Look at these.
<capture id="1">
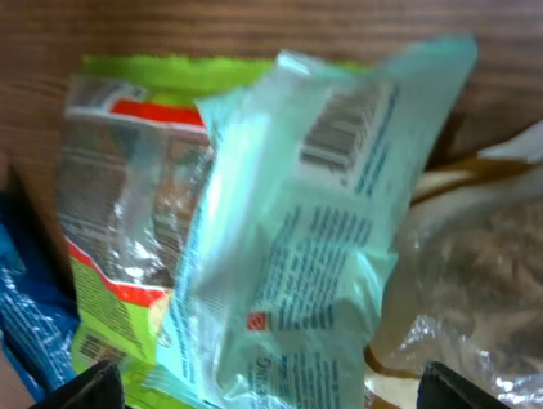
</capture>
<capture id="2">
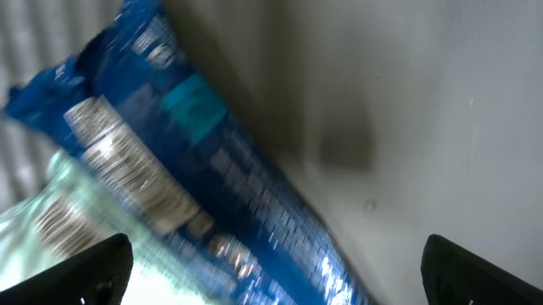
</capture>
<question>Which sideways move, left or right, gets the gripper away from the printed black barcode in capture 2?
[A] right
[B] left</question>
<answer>[A]</answer>
